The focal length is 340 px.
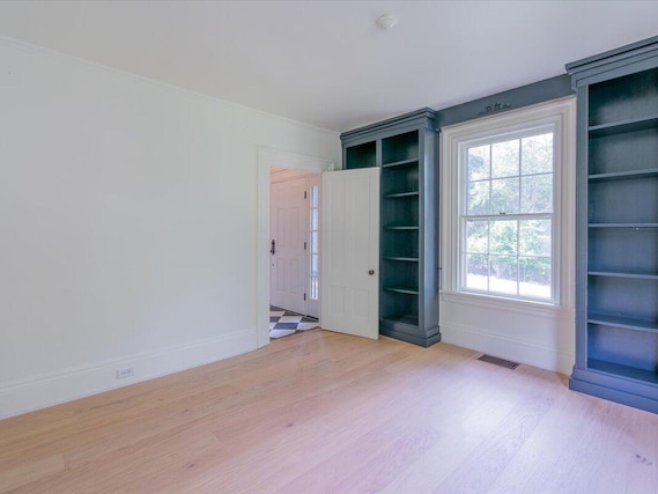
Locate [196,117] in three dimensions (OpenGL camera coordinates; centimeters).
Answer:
(-124, 121, -323)

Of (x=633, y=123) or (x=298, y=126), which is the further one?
(x=298, y=126)

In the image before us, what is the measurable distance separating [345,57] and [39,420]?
3.31m

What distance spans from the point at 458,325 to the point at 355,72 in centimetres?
273

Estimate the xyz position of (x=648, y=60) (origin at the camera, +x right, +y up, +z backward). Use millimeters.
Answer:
(2195, 1278, -2267)

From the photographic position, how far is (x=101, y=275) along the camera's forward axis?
276 centimetres

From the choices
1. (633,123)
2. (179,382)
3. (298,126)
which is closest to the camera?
(633,123)

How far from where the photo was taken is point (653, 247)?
2.47 m

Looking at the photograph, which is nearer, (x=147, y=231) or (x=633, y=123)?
(x=633, y=123)

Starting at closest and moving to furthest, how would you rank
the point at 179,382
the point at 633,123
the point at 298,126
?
the point at 633,123 < the point at 179,382 < the point at 298,126

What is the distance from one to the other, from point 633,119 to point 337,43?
2154 millimetres

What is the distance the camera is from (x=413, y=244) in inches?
163

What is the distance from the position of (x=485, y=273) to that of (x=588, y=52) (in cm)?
201

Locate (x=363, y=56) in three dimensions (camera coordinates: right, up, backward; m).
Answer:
(0.26, 1.42, -2.53)

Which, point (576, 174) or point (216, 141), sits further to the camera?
point (216, 141)

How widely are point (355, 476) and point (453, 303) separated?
237 cm

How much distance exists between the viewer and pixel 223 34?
7.44 feet

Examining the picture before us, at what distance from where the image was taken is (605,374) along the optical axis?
8.10 feet

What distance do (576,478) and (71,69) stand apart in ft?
13.6

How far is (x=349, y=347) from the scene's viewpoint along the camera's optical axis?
3.70m

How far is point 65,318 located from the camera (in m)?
2.61

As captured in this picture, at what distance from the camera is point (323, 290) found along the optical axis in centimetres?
441

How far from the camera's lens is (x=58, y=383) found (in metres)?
2.57
